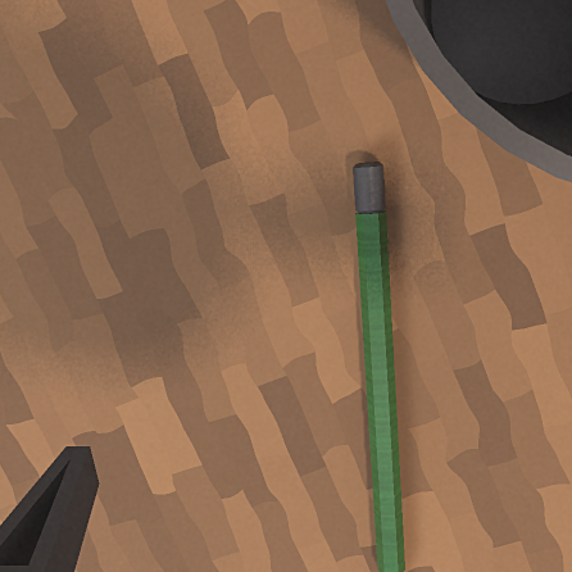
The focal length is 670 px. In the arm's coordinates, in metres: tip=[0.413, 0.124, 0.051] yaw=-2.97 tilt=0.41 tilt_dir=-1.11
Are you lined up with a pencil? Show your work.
Pencil: at (378, 363)
Where the gripper would land: (368, 329)
Gap right in the picture ≈ 0.003 m
Gap up in the picture ≈ -0.011 m
Picture right, in the arm's axes = (cos(yaw), sin(yaw)) = (cos(-2.97), sin(-2.97)) = (-0.985, -0.171)
Picture up, in the arm's axes = (-sin(yaw), cos(yaw)) = (0.171, -0.985)
Move = gap right × picture right + gap up × picture up = 0.003 × (-0.985, -0.171) + (-0.011) × (0.171, -0.985) = (-0.005, 0.010) m
Goal = tip + move = (0.413, 0.124) + (-0.005, 0.010) = (0.408, 0.134) m
Length of the move = √((-0.005)² + 0.010²) = 0.011 m
Lined up (within 0.02 m)? 0.011 < 0.02, so yes
